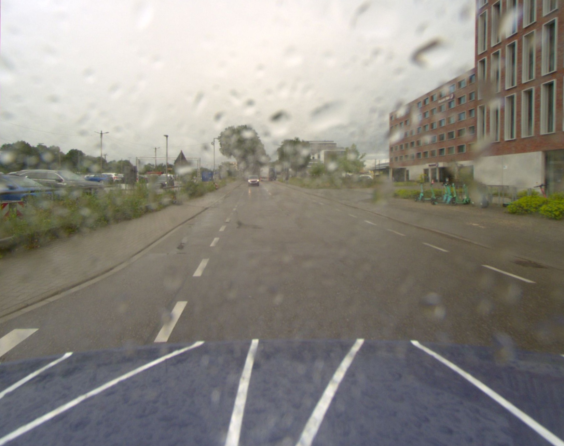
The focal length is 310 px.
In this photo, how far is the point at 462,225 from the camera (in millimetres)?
12466

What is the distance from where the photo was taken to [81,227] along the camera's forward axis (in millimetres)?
7984

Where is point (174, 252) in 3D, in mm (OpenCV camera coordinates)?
(-2445, 655, 6946)

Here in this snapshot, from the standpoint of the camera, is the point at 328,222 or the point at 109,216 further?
the point at 328,222

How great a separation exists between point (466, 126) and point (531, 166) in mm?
44757

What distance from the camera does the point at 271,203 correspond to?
2172cm

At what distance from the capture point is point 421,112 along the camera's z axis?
73.9m

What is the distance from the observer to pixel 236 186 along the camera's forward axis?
4576 cm

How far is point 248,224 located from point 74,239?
531 centimetres

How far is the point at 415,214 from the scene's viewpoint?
16031mm

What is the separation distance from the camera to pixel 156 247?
7.58m

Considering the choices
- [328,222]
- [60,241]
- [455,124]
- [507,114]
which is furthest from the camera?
[455,124]

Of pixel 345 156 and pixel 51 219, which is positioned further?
pixel 345 156

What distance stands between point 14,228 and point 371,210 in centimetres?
1570

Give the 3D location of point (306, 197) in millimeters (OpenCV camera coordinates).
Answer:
(2292, -2617, 30795)

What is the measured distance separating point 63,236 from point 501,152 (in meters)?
25.7

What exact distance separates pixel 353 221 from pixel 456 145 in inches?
2312

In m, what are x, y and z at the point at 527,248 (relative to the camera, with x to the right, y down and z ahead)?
(6.36, 0.59, 8.91)

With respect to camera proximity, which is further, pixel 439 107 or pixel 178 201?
pixel 439 107

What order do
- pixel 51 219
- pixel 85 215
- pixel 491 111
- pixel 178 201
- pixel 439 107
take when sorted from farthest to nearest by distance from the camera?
pixel 439 107, pixel 491 111, pixel 178 201, pixel 85 215, pixel 51 219

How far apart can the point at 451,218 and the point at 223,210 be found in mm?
10424

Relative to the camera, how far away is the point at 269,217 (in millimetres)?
13608

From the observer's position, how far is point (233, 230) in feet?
31.6
